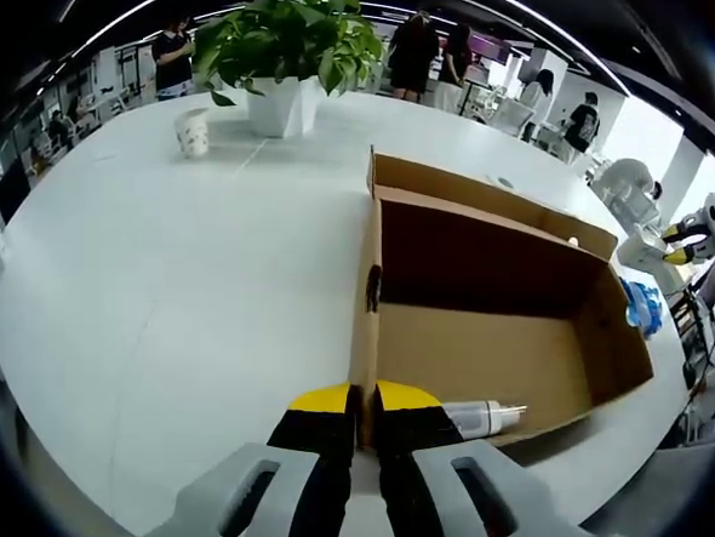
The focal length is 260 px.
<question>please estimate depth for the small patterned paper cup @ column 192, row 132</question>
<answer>0.329 m</answer>
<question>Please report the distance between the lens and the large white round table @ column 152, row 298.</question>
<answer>0.194 m</answer>
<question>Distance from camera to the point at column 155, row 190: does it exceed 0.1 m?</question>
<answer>yes</answer>
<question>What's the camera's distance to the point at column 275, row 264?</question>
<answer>0.243 m</answer>
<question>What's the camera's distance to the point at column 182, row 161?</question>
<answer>0.361 m</answer>
